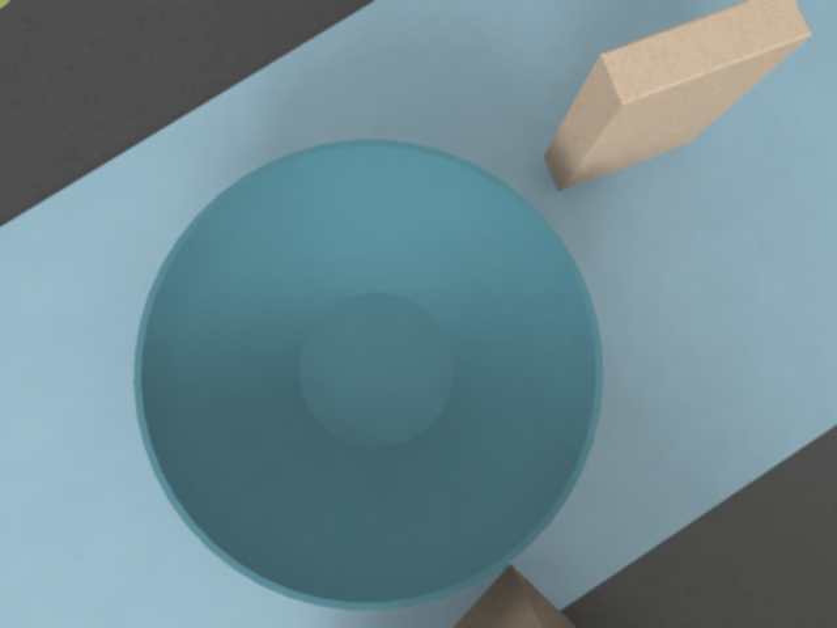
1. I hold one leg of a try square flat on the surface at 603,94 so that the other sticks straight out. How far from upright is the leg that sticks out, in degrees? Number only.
90
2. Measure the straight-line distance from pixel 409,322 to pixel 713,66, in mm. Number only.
147
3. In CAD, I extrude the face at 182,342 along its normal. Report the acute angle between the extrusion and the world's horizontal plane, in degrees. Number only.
42
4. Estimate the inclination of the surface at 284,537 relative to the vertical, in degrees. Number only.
44
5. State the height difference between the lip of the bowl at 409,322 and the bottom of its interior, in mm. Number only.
46
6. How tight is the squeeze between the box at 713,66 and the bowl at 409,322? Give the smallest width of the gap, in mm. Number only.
27
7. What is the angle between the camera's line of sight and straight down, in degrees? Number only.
6
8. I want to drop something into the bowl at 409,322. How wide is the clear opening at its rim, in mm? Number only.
161
